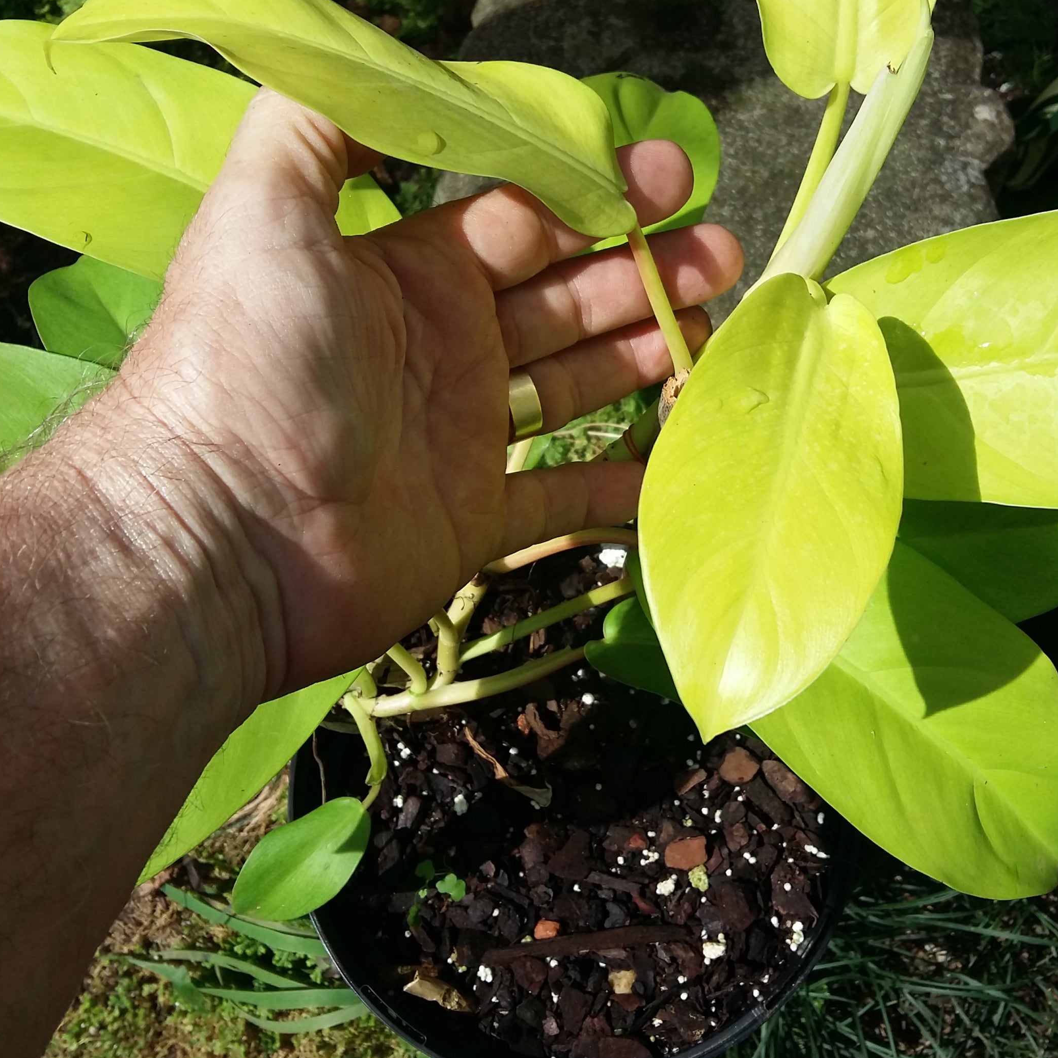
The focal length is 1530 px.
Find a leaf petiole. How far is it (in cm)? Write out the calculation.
Location: (474, 687)
Endpoints: (368, 713), (582, 657)
Size in the image = √((582 − 368)² + (713 − 657)²) = 221 px
Real size ≈ 8.2 cm
Depth = focal length × real size ÷ size in the image = 1530 × 8.2 ÷ 221 = 56.8 cm
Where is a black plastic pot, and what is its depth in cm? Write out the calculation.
Location: (459, 1028)
Endpoints: (315, 913), (774, 1013)
Size in the image = √((774 − 315)² + (1013 − 913)²) = 470 px
Real size ≈ 17.8 cm
Depth = focal length × real size ÷ size in the image = 1530 × 17.8 ÷ 470 = 57.9 cm
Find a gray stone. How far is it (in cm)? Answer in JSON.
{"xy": [747, 97], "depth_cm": 79.3}
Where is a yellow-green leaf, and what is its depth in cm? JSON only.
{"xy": [370, 75], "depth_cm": 39.2}
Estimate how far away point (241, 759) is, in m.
0.48
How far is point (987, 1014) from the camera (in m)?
0.69
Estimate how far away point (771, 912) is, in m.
0.60
